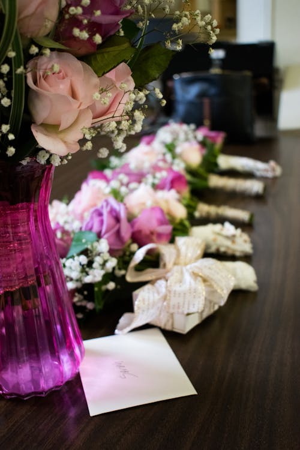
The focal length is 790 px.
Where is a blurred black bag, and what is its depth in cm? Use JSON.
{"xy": [216, 102], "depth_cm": 192.8}
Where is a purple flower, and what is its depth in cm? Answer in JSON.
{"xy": [110, 223], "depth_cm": 93.0}
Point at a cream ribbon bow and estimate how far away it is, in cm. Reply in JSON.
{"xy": [175, 284], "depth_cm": 88.1}
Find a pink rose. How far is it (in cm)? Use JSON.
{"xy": [60, 99], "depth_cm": 66.4}
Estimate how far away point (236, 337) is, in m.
0.87
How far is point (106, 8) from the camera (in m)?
0.66
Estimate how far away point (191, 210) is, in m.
1.24
